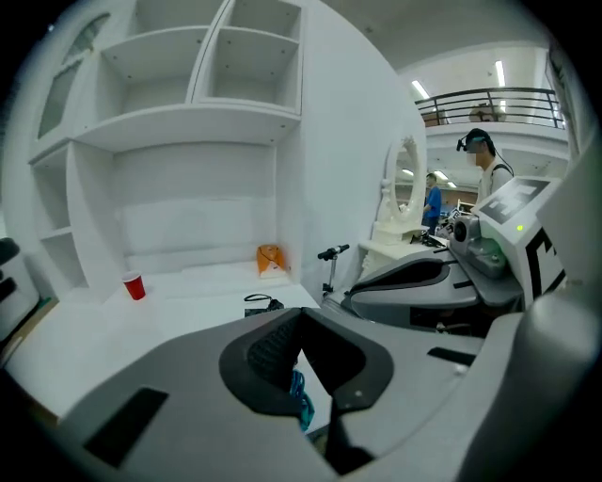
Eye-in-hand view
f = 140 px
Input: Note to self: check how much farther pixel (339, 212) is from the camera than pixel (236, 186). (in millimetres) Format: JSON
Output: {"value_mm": 296}
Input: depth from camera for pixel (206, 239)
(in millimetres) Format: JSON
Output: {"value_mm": 542}
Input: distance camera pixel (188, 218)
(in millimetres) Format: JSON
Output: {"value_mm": 489}
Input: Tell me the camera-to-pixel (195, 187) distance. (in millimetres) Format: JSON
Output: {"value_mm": 472}
